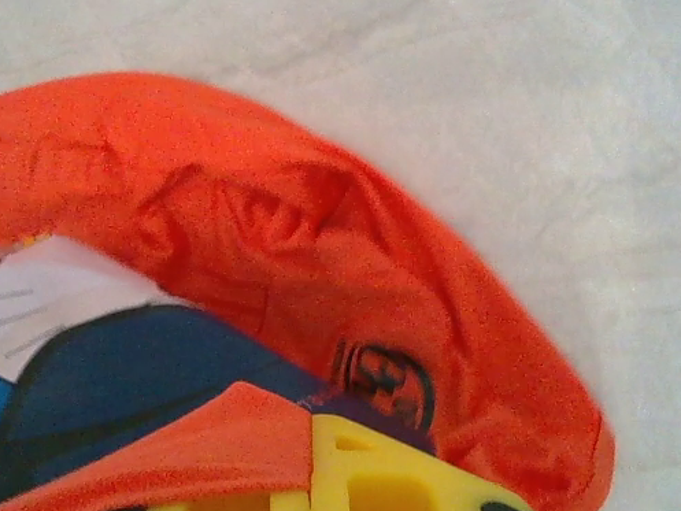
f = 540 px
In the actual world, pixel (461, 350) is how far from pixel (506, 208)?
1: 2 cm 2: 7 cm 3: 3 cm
2
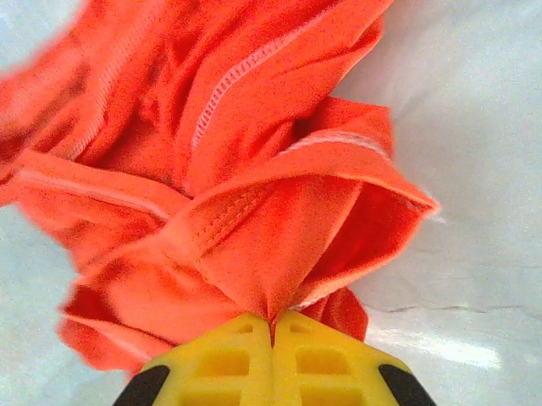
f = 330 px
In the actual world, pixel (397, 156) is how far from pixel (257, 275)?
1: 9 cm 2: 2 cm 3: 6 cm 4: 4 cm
1
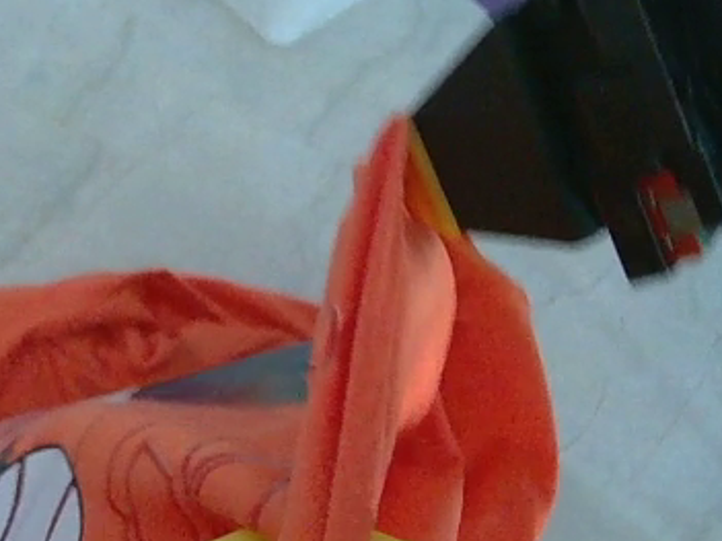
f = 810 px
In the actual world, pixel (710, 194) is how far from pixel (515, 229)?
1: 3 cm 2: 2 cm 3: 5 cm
3
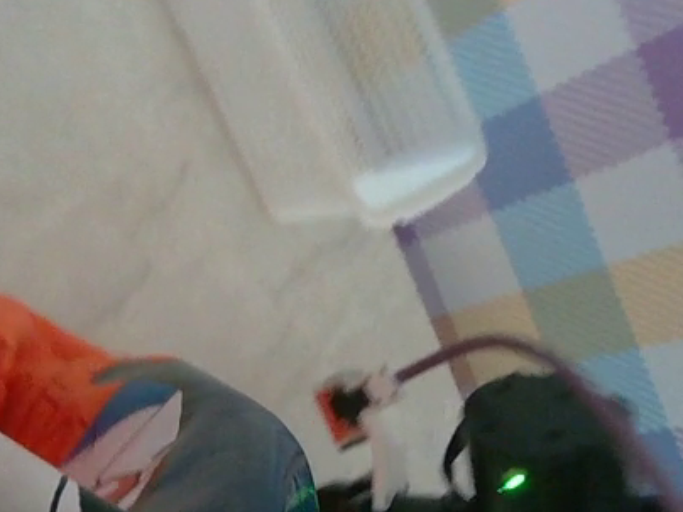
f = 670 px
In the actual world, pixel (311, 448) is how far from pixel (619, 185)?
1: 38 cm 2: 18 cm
1
